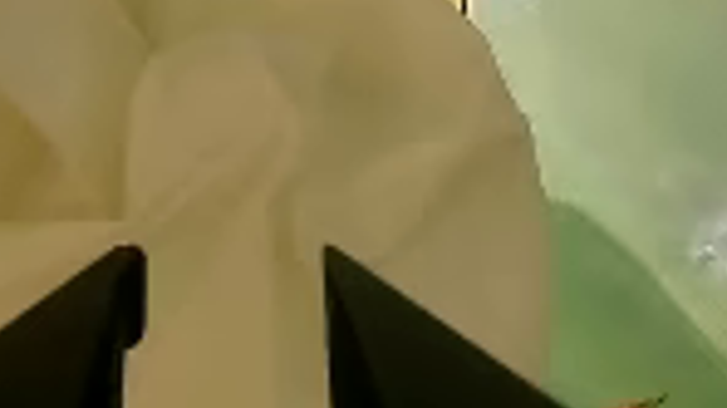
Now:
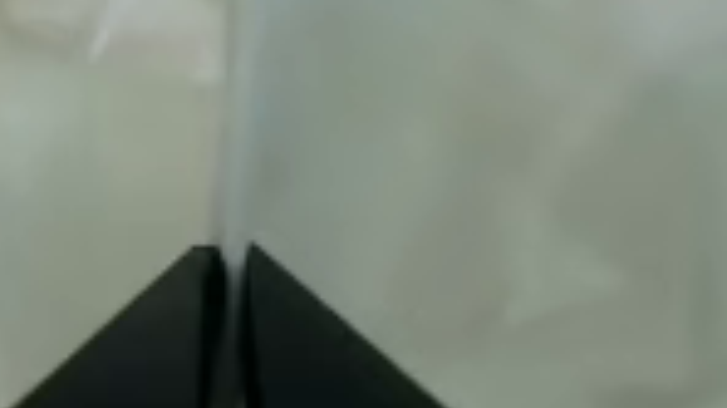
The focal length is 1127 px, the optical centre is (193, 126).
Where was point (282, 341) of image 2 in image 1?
on the gripper
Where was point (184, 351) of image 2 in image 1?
on the gripper
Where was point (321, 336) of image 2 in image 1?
on the gripper
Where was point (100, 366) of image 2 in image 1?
on the gripper
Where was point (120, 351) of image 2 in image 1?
on the gripper
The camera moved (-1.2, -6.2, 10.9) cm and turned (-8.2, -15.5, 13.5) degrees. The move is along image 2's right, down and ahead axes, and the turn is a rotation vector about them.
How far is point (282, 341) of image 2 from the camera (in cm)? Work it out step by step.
Same point in image 1: it moves with the camera, so can't triangulate
Estimated depth ~ 13.3 cm
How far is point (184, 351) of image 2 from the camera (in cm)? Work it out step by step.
Same point in image 1: it moves with the camera, so can't triangulate
Estimated depth ~ 13.0 cm
